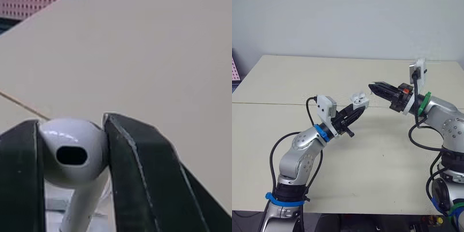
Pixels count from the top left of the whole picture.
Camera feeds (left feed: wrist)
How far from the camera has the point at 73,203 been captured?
4.25 inches

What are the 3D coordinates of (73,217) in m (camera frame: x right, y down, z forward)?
(-0.010, 0.024, 0.109)

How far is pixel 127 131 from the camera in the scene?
9.1 centimetres

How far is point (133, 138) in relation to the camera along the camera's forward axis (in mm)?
86

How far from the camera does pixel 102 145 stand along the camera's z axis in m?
0.10

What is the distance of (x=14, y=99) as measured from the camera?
0.55m

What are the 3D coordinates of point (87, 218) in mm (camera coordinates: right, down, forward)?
(-7, 25, 111)

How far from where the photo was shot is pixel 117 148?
0.296 ft

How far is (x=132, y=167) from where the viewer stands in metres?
0.08

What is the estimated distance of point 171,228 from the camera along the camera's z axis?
0.07 meters

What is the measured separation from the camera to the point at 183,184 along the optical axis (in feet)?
0.25
